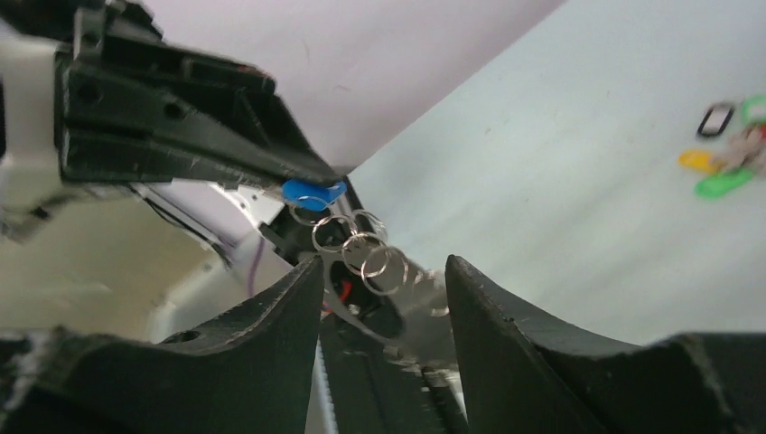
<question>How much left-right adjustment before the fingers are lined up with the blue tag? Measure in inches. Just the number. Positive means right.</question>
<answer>-1.3</answer>
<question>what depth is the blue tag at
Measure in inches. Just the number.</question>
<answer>7.2</answer>
